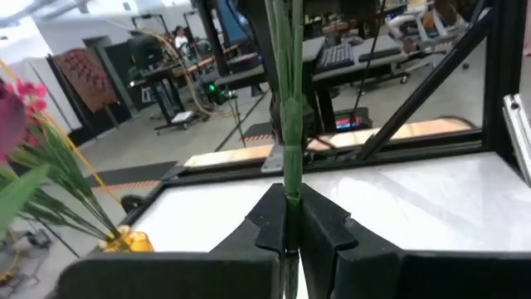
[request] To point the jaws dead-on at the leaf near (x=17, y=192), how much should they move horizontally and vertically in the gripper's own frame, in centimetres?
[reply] 19.7 left, then 4.1 down
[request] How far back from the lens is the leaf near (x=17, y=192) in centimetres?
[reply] 19.8
